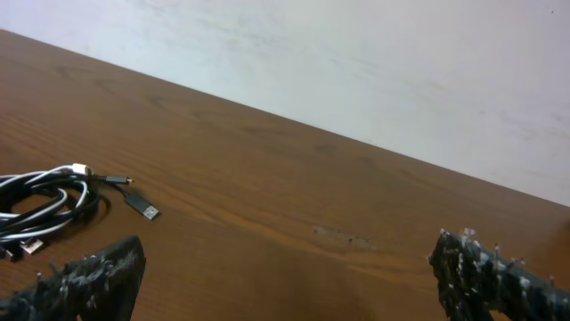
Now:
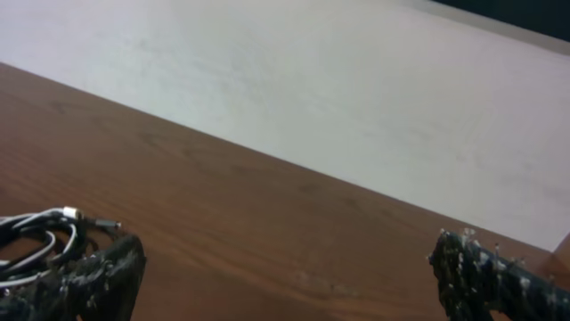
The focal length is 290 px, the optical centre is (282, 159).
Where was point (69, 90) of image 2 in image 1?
[72, 55]
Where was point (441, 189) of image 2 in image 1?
[461, 146]
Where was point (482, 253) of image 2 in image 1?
on the gripper
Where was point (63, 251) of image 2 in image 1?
[75, 207]
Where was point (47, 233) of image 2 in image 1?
[58, 189]
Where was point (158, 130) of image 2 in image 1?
[165, 93]
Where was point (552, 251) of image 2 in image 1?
out of view
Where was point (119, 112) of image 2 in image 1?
[124, 76]
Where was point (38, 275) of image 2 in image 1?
[52, 227]
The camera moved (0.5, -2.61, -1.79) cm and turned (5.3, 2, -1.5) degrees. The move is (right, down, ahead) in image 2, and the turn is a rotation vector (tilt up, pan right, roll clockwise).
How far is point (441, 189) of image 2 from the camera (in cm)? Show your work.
Match in image 1: (461, 146)
Lens distortion: small
Corrected for the turn = (461, 146) rotated by (-5.3, -2, 1.5) degrees = (447, 177)
Shift in y = 177 − 189 = -12 px
Pixels from centre = 177 − 159 = 18 px
Depth = (focal length × move down − pixels from centre × move ahead) ÷ shift = (290 × (-2.61) − 18 × (-1.79)) ÷ (-12) = (-756.9 − (-32.22)) ÷ (-12) = -724.68 ÷ (-12) = 60.4 cm
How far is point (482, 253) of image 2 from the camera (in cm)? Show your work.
Match in image 1: it moves with the camera, so can't triangulate
Depth by eye ≈ 7.7 cm
